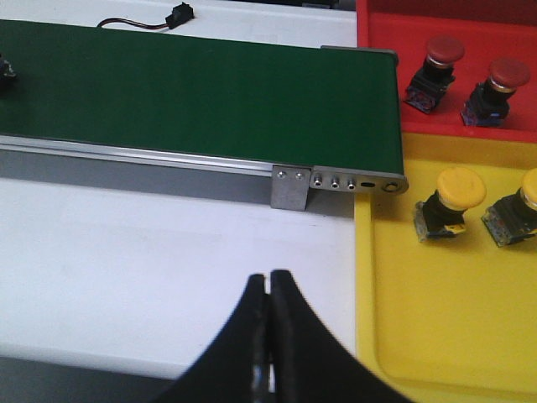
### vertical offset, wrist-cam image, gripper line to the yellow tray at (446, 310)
Looks like 14.5 centimeters down.

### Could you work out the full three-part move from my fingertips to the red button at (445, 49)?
The fingertips need to go 17.1 centimeters right, 5.8 centimeters up and 33.8 centimeters forward.

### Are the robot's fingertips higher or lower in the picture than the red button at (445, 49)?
The robot's fingertips are lower in the picture.

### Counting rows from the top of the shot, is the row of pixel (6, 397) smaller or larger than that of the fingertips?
The row number is larger for pixel (6, 397).

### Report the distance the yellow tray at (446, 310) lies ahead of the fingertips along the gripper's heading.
The yellow tray at (446, 310): 19.6 centimeters.

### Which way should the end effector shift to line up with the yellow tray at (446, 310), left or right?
Going by the photo, right.

